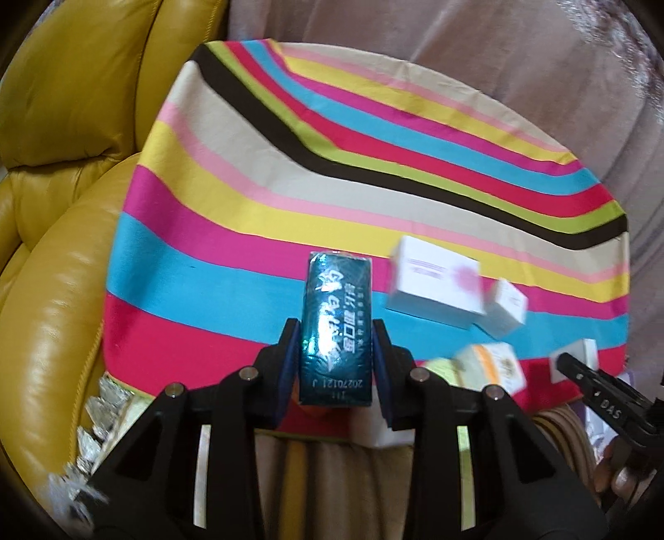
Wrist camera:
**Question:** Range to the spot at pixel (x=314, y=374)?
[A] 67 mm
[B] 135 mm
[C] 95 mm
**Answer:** [C] 95 mm

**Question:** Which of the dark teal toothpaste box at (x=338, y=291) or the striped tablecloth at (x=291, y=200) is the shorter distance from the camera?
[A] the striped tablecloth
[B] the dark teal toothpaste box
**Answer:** [B] the dark teal toothpaste box

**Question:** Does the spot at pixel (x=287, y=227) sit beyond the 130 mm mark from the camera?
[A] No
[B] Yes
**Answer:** [B] Yes

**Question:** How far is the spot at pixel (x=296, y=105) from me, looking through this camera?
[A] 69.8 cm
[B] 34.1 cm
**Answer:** [B] 34.1 cm

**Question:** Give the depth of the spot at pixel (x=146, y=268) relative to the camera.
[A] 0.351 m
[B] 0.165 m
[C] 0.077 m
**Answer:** [B] 0.165 m

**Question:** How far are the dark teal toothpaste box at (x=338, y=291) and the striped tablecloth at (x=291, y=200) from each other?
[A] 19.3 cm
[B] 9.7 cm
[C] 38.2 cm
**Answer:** [A] 19.3 cm

